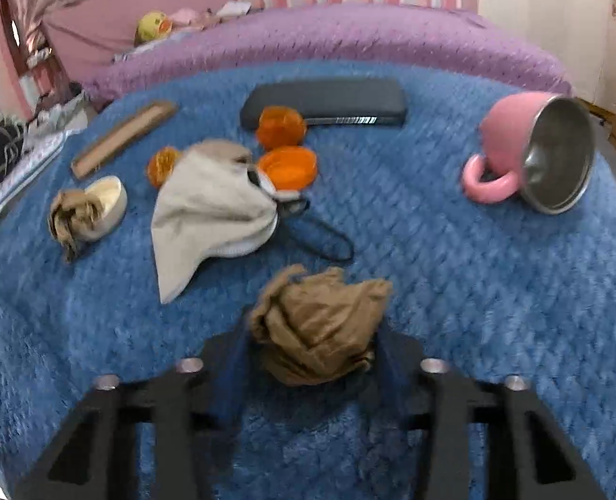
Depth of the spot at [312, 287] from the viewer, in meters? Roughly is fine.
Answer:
Around 0.11 meters.
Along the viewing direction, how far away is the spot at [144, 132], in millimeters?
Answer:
The camera is 275 millimeters from the spot at [144, 132].
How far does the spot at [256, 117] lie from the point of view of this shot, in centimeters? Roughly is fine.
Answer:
Approximately 24 centimeters.
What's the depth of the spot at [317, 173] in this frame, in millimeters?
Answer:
Depth: 197 millimeters.
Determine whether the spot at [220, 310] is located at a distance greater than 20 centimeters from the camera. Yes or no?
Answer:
No.
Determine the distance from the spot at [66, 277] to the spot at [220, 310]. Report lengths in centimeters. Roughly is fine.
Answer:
Best guess: 14 centimeters.
